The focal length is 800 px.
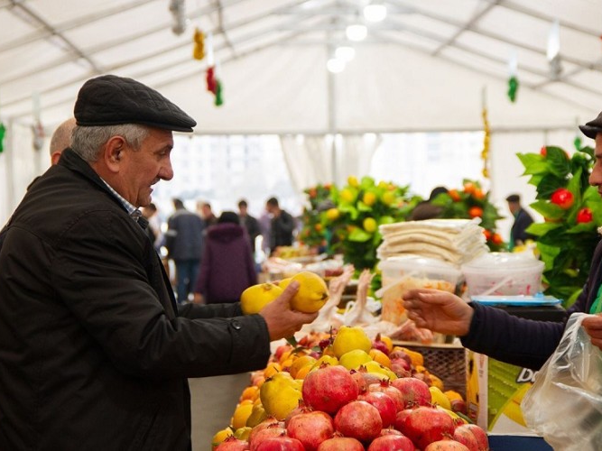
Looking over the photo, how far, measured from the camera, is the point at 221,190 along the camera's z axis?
17531mm

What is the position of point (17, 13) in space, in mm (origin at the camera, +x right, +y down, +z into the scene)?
(-3355, -2506, 9498)

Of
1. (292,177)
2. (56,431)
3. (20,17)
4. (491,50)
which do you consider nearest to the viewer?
(56,431)

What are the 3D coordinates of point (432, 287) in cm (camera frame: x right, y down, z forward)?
(54, 25, 326)

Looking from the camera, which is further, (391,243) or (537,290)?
(391,243)

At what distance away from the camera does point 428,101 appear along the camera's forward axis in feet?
54.7

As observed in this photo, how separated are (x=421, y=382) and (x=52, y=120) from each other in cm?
1422

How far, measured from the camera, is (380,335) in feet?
9.65

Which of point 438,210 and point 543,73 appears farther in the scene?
point 543,73

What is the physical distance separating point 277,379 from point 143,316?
631 mm

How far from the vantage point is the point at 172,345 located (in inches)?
64.3

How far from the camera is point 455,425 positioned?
1.85 metres

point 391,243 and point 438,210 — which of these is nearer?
point 391,243

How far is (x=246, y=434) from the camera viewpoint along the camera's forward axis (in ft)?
6.69

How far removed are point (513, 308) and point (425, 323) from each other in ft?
1.60

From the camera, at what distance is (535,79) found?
1558 cm

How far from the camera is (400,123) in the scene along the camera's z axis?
55.4 feet

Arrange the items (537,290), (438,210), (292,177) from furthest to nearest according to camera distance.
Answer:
(292,177) → (438,210) → (537,290)

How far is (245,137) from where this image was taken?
56.6 feet

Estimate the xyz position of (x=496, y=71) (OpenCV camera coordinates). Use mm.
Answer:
(3894, -3059, 15866)

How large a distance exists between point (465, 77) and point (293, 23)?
3.69 meters

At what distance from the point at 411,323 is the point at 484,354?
103 centimetres

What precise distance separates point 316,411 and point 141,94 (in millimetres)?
813
